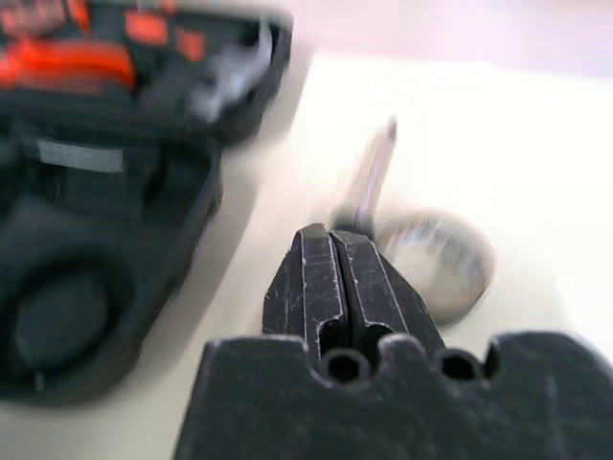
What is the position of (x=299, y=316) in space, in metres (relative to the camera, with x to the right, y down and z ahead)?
(-0.001, 0.015, 0.064)

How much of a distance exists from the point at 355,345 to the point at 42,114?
21.2cm

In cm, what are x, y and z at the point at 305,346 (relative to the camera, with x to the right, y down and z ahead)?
(0.0, 1.9, 6.0)

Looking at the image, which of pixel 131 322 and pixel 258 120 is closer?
pixel 131 322

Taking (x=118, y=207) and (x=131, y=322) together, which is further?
(x=118, y=207)

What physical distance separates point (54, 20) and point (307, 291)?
30.1 centimetres

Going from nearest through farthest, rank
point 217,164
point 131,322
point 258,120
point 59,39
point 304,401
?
1. point 304,401
2. point 131,322
3. point 217,164
4. point 258,120
5. point 59,39

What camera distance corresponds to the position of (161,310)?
0.462ft

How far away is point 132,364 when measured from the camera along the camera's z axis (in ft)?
0.436

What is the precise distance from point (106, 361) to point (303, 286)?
88 millimetres

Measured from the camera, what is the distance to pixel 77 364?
12.6 centimetres

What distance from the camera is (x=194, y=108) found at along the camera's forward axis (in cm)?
20.0

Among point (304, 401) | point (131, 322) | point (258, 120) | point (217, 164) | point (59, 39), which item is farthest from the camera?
point (59, 39)

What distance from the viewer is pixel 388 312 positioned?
64mm

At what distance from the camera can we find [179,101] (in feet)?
0.676

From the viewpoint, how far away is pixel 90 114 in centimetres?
19.3

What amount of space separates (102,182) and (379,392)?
17.8 cm

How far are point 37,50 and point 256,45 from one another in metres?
0.138

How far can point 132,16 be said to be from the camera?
258mm

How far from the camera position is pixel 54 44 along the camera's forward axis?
0.803 feet

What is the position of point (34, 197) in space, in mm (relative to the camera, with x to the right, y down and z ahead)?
(-127, -14, 178)

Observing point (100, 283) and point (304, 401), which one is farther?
point (100, 283)

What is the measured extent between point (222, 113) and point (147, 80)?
2.56 inches
